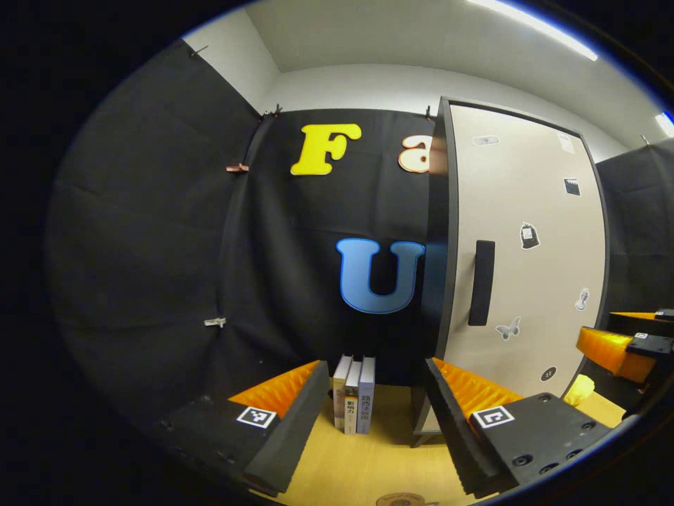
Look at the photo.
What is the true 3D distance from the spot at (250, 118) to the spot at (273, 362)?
129.5 cm
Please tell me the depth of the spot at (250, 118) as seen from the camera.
87.7 cm
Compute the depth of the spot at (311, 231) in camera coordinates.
85.8 cm
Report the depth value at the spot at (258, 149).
92.2 cm
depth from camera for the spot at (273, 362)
84.8 cm
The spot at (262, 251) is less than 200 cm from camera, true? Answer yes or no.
yes
